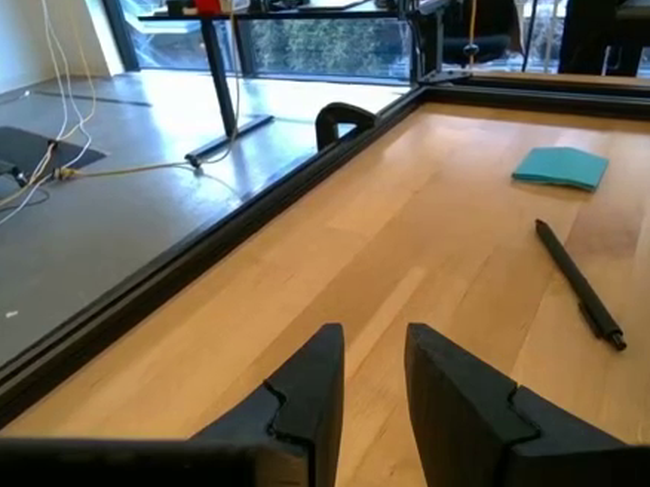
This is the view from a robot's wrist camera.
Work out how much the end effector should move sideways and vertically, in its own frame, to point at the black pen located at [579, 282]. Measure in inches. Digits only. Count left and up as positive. (-6.2, -2.6)
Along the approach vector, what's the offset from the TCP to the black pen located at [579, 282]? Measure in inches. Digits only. 8.0
